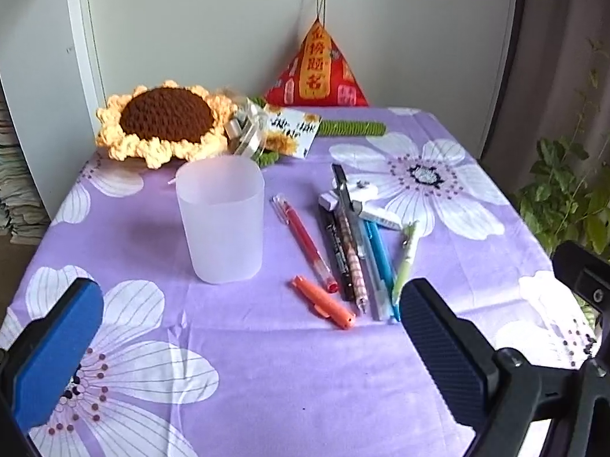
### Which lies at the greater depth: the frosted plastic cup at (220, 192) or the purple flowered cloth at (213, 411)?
frosted plastic cup

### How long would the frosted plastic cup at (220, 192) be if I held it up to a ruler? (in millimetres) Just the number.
113

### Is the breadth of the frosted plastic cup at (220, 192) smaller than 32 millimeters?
nope

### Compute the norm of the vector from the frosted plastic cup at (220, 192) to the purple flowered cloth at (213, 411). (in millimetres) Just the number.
185

